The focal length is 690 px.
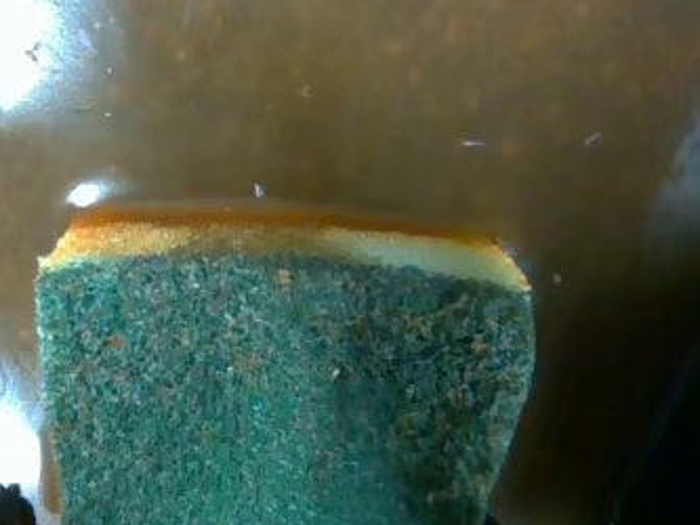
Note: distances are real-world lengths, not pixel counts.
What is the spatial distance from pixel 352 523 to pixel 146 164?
54mm

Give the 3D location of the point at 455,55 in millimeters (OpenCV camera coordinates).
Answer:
(14, -28, 97)

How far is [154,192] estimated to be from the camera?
0.094 metres

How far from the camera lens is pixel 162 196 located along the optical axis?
0.094 m

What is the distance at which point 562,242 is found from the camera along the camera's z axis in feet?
0.347

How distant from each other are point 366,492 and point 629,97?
6.5 centimetres

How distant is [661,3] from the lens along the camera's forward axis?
3.93 inches

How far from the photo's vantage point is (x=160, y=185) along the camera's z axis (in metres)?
0.094

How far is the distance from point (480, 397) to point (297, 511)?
2.5cm

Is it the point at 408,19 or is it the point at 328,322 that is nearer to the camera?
the point at 328,322

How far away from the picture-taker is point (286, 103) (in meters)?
0.094

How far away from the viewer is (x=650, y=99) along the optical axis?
0.337 feet

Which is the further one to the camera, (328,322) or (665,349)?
(665,349)

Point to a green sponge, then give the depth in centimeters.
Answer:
(284, 446), 7.7 centimeters

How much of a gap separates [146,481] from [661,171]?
83 mm

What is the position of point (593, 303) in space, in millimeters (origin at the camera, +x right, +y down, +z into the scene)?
(35, 6, 109)

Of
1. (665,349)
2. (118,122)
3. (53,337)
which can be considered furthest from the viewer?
(665,349)

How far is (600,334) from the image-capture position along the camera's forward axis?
4.33 inches
